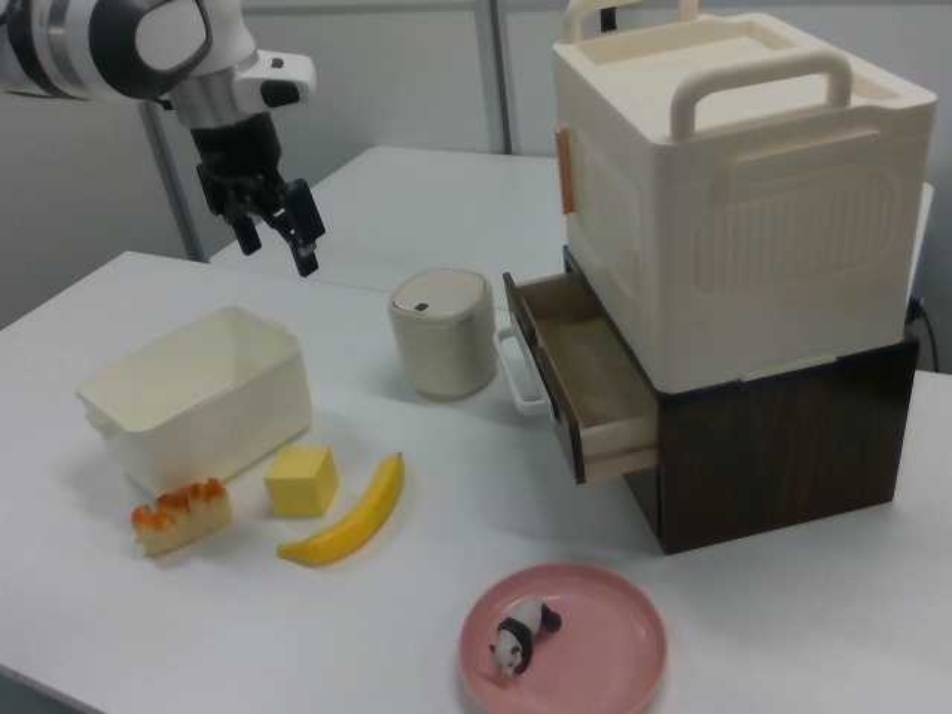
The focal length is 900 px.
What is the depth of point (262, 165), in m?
0.844
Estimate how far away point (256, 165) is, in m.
0.840
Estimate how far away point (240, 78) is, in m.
0.785
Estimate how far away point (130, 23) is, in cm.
67.2
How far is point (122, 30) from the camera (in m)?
0.671
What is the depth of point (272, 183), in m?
0.861
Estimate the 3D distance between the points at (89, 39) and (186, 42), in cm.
7.4
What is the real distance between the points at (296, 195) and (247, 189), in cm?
6.3
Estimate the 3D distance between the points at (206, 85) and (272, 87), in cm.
5.7
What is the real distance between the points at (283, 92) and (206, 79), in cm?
6.6
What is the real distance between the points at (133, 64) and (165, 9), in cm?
5.0
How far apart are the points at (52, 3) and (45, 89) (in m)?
0.077
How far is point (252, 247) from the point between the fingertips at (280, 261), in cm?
4.4
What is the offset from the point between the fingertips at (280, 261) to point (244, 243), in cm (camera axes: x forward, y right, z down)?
1.2, -4.0, -2.0
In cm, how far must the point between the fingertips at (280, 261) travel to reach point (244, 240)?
4.7
